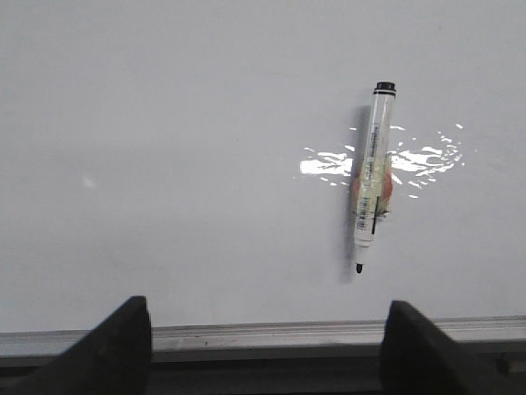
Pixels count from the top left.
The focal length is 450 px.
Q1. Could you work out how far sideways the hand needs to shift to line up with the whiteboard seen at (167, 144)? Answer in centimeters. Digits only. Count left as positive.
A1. 7.2

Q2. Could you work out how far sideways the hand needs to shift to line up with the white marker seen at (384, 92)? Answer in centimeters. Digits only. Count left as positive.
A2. -8.3

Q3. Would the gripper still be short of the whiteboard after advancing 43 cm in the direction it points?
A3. no

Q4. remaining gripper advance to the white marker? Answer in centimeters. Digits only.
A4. 21.8

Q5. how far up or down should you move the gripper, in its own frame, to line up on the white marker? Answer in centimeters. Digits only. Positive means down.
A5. -3.3

